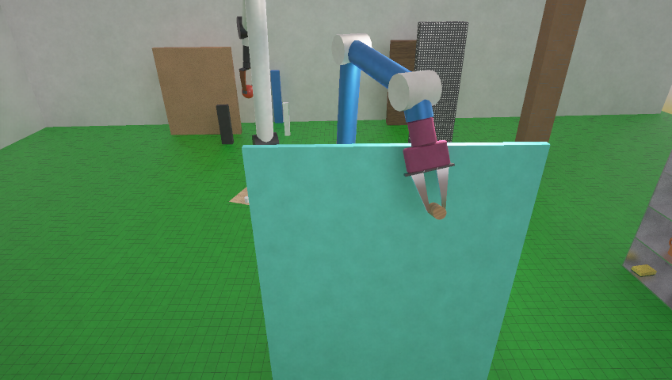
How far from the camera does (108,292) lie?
2.064m

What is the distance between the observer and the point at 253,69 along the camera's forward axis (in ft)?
4.392

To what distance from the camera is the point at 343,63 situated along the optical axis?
3.730ft

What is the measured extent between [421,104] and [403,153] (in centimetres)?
12.4

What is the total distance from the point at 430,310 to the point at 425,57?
5.866 ft

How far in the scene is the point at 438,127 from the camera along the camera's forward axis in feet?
8.755

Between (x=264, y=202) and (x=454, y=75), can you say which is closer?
(x=264, y=202)

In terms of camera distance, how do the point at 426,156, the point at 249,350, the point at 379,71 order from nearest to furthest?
the point at 426,156 → the point at 379,71 → the point at 249,350

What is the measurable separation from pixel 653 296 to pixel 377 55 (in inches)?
82.09

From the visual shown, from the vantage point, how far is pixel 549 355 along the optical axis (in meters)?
1.676

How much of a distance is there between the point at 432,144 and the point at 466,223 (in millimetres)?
288

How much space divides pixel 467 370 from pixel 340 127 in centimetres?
97.5

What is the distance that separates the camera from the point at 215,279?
215.3 cm

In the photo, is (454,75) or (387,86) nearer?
(387,86)

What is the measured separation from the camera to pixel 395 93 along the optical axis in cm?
89.0

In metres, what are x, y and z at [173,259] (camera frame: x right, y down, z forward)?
(-1.009, 0.430, 2.320)

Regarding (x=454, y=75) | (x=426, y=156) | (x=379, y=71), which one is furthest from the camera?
(x=454, y=75)

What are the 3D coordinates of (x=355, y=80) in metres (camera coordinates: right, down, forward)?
(0.061, -0.344, 1.173)

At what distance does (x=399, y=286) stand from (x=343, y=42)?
75.5 centimetres

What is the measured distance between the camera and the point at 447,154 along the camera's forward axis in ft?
2.984

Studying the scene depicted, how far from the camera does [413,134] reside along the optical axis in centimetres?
89.9

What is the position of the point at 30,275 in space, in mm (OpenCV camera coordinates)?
(-1790, 504, 2194)
